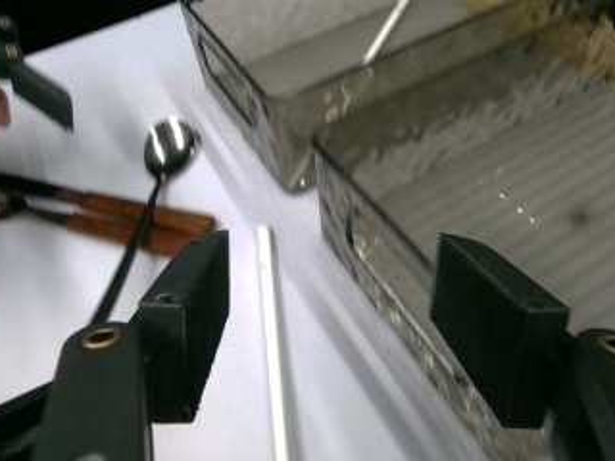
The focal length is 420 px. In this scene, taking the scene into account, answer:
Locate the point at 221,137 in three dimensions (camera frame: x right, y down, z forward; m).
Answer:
(-0.063, -0.069, 0.306)

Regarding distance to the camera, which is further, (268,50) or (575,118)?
(268,50)

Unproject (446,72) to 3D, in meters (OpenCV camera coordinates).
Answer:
(0.069, -0.079, 0.210)

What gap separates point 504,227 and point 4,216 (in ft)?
1.05

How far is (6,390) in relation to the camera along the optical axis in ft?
0.69

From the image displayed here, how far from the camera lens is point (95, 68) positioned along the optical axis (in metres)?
0.37

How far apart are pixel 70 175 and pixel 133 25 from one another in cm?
20.2

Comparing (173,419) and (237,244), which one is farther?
(237,244)

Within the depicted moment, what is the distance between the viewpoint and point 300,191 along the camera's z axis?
26.9cm

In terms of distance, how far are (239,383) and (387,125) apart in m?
0.15

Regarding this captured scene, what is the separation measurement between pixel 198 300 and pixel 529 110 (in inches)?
11.10

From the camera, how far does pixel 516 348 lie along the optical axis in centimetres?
7.4

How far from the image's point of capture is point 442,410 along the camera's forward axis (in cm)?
18.8

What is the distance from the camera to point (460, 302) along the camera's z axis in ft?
0.30

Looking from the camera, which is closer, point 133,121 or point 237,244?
point 237,244

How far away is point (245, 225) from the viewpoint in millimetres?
258

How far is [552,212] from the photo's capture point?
245mm
